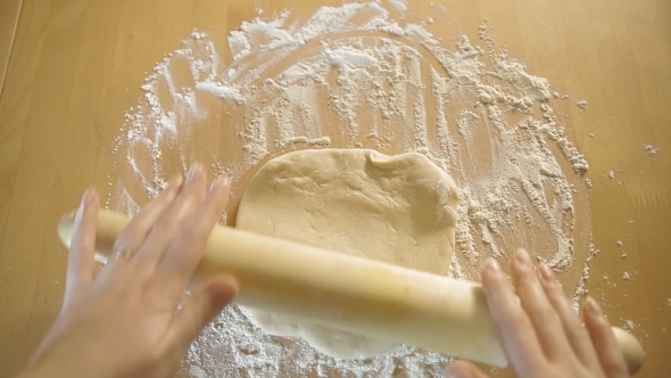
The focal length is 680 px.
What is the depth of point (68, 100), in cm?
62.1
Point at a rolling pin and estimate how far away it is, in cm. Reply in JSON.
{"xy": [349, 292], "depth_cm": 42.9}
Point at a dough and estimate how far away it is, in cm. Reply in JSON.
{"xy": [353, 222], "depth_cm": 52.8}
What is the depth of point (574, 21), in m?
0.633
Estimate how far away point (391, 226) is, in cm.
52.4
